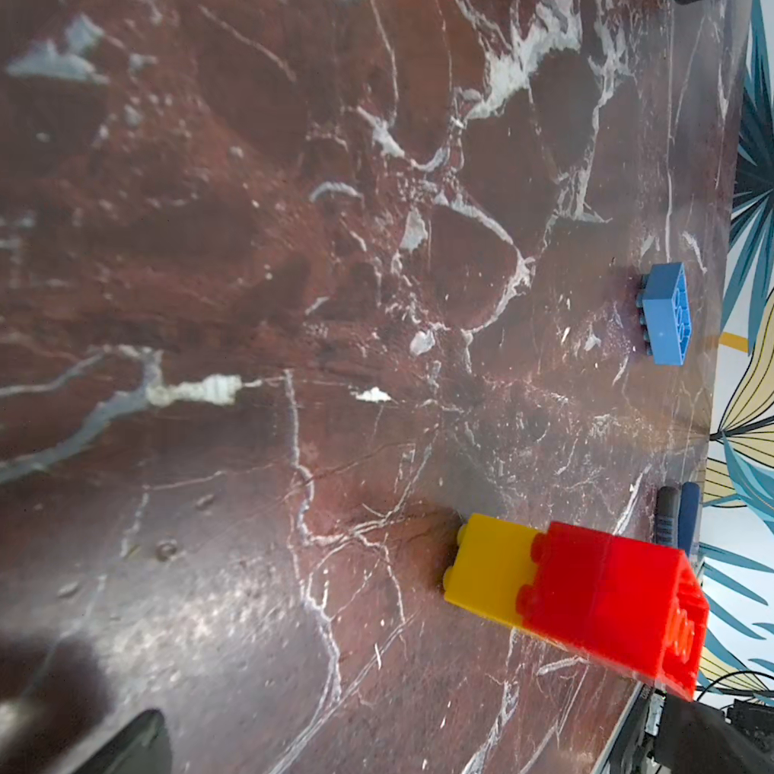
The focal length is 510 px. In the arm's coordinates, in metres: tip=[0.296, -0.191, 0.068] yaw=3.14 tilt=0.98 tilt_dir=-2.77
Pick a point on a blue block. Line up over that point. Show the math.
Blue block: pixel (664, 295)
Spot straight below the gripper: (249, 637)
Offset right in the image: about 0.303 m
Offset up in the image: about 0.097 m
Image right, in the arm's axes = (cos(yaw), sin(yaw)) = (cos(3.14), sin(3.14)) = (-1.000, 0.002)
Image up, in the arm's axes = (-sin(yaw), cos(yaw)) = (-0.002, -1.000)
Move = offset right * image right + offset up * image up = 0.303 * (-1.000, 0.002) + 0.097 * (-0.002, -1.000) = (-0.303, -0.096) m
Goal = tip + move = (0.296, -0.191) + (-0.303, -0.096) = (-0.007, -0.287) m
Length of the move = sqrt((-0.303)^2 + (-0.096)^2) = 0.318 m
Lined up to begin with (within 0.02 m)? 0.318 >= 0.02, so no
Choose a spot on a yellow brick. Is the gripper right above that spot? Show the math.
Yellow brick: pixel (492, 568)
Spot straight below the gripper: (249, 637)
Offset right in the image: about 0.082 m
Offset up in the image: about -0.005 m (measured in the arm's xy plane; from this camera angle, the point appears above the landing spot)
Image right, in the arm's axes = (cos(yaw), sin(yaw)) = (cos(3.14), sin(3.14)) = (-1.000, 0.002)
Image up, in the arm's axes = (-sin(yaw), cos(yaw)) = (-0.002, -1.000)
Move = offset right * image right + offset up * image up = 0.082 * (-1.000, 0.002) + (-0.005) * (-0.002, -1.000) = (-0.082, 0.005) m
Goal = tip + move = (0.296, -0.191) + (-0.082, 0.005) = (0.214, -0.186) m
Length of the move = sqrt((-0.082)^2 + 0.005^2) = 0.082 m
Lined up (within 0.02 m)? 0.082 >= 0.02, so no
